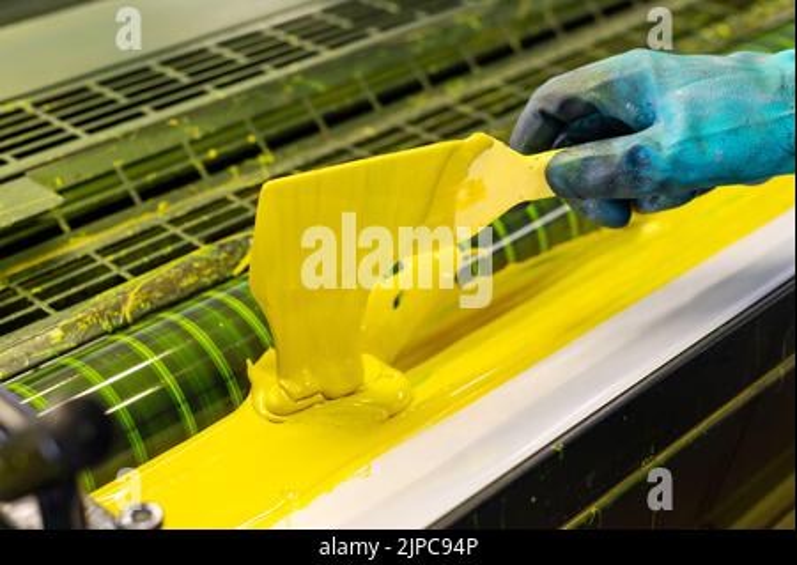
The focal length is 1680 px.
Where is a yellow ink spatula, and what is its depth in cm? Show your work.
Position in the image: (339, 259)
Edge pixels: (254, 397), (480, 135)
Apparent size = sqrt((480 - 254)**2 + (397 - 135)**2) = 346 px
True size ~ 18.0 cm
Distance from the camera = focal length * true size / apparent size = 1680 * 18.0 / 346 = 87.4 cm
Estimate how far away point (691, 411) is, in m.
0.979
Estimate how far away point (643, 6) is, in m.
1.237
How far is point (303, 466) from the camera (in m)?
0.865
